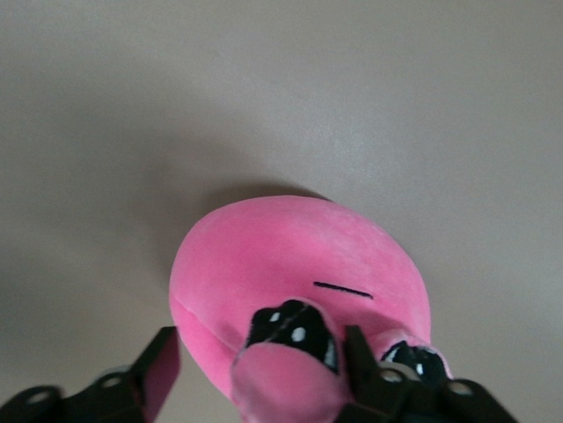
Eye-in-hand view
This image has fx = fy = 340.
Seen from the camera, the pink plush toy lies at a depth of 8.1 in.
